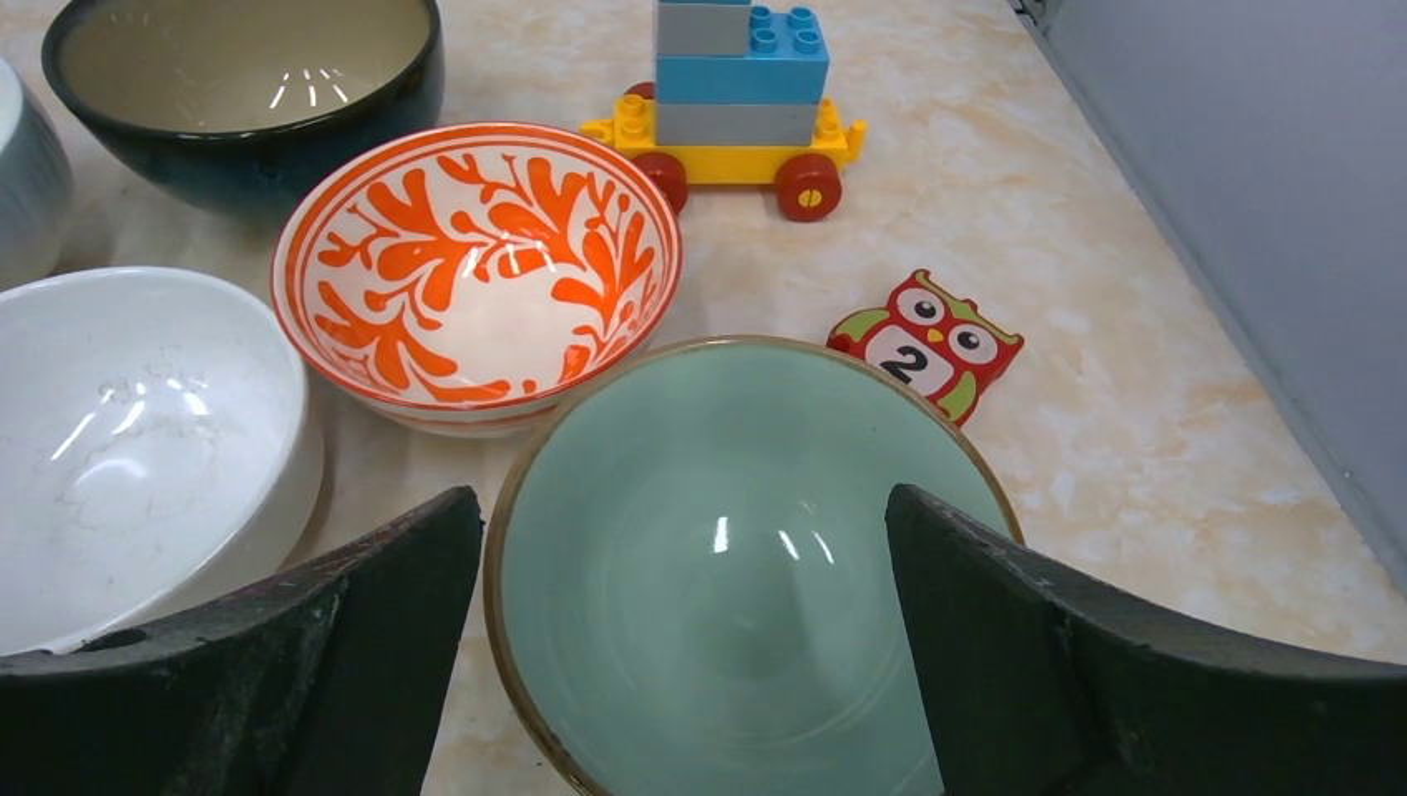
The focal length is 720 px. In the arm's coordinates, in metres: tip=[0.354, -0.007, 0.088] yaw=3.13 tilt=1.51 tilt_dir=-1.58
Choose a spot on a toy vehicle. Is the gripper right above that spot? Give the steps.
Toy vehicle: at (730, 92)
Spot straight below the gripper: (676, 602)
Error right in the picture: about 0.014 m
Error up in the picture: about 0.183 m
Picture right, in the arm's axes = (cos(yaw), sin(yaw)) = (cos(3.13), sin(3.13)) = (-1.000, 0.012)
Picture up, in the arm's axes = (-sin(yaw), cos(yaw)) = (-0.012, -1.000)
Move = error right * picture right + error up * picture up = 0.014 * (-1.000, 0.012) + 0.183 * (-0.012, -1.000) = (-0.016, -0.183) m
New position = tip + move = (0.354, -0.007) + (-0.016, -0.183) = (0.338, -0.190) m
Distance to move = sqrt((-0.016)^2 + (-0.183)^2) = 0.184 m
Lined up (within 0.02 m)? 0.184 >= 0.02, so no
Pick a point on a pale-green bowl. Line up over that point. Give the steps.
Pale-green bowl: at (747, 564)
Spot straight below the gripper: (676, 602)
Error right in the picture: about 0.019 m
Error up in the picture: about 0.011 m
Picture right, in the arm's axes = (cos(yaw), sin(yaw)) = (cos(3.13), sin(3.13)) = (-1.000, 0.012)
Picture up, in the arm's axes = (-sin(yaw), cos(yaw)) = (-0.012, -1.000)
Move = error right * picture right + error up * picture up = 0.019 * (-1.000, 0.012) + 0.011 * (-0.012, -1.000) = (-0.019, -0.011) m
New position = tip + move = (0.354, -0.007) + (-0.019, -0.011) = (0.335, -0.018) m
Distance to move = sqrt((-0.019)^2 + (-0.011)^2) = 0.022 m
Lined up to begin with (within 0.02 m)? 0.022 >= 0.02, so no
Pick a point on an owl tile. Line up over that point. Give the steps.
Owl tile: at (925, 345)
Spot straight below the gripper: (676, 602)
Error right in the picture: about 0.084 m
Error up in the picture: about 0.094 m
Picture right, in the arm's axes = (cos(yaw), sin(yaw)) = (cos(3.13), sin(3.13)) = (-1.000, 0.012)
Picture up, in the arm's axes = (-sin(yaw), cos(yaw)) = (-0.012, -1.000)
Move = error right * picture right + error up * picture up = 0.084 * (-1.000, 0.012) + 0.094 * (-0.012, -1.000) = (-0.085, -0.093) m
New position = tip + move = (0.354, -0.007) + (-0.085, -0.093) = (0.269, -0.100) m
Distance to move = sqrt((-0.085)^2 + (-0.093)^2) = 0.126 m
Lined up to begin with (within 0.02 m)? 0.126 >= 0.02, so no
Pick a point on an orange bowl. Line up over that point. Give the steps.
Orange bowl: at (478, 274)
Spot straight below the gripper: (676, 602)
Error right in the picture: about -0.073 m
Error up in the picture: about 0.115 m
Picture right, in the arm's axes = (cos(yaw), sin(yaw)) = (cos(3.13), sin(3.13)) = (-1.000, 0.012)
Picture up, in the arm's axes = (-sin(yaw), cos(yaw)) = (-0.012, -1.000)
Move = error right * picture right + error up * picture up = -0.073 * (-1.000, 0.012) + 0.115 * (-0.012, -1.000) = (0.072, -0.116) m
New position = tip + move = (0.354, -0.007) + (0.072, -0.116) = (0.426, -0.123) m
Distance to move = sqrt(0.072^2 + (-0.116)^2) = 0.137 m
Lined up to begin with (within 0.02 m)? 0.137 >= 0.02, so no
